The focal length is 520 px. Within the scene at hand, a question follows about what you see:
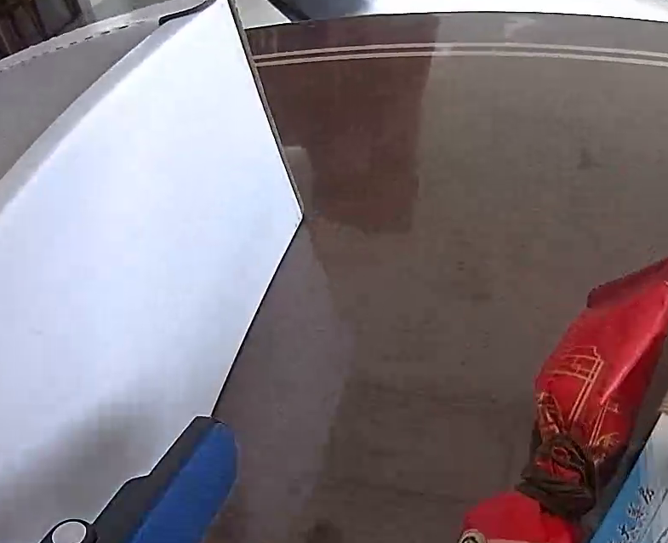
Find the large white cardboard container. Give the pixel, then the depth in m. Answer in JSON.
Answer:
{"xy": [65, 225], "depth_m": 0.111}

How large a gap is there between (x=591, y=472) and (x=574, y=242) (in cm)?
9.7

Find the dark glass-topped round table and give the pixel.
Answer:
(465, 157)

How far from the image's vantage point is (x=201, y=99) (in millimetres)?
150

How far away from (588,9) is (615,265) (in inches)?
62.29

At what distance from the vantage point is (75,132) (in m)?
0.109

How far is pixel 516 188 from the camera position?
20.0 cm

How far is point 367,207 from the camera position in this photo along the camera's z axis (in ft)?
0.702

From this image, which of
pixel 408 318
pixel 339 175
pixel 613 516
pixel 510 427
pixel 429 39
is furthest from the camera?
pixel 429 39

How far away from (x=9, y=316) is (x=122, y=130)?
54 mm

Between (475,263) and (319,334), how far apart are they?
6.0 centimetres

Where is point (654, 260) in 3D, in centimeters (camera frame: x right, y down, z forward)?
(11.2, -0.4, 15.8)

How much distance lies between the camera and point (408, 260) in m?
0.189

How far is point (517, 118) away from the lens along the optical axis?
0.760 feet

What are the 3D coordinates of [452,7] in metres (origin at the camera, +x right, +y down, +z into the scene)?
(0.356, -0.878, 1.531)

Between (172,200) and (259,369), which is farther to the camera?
(259,369)

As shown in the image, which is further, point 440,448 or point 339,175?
point 339,175

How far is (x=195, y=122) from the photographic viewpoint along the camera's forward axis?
149 millimetres

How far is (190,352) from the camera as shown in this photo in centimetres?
15.7
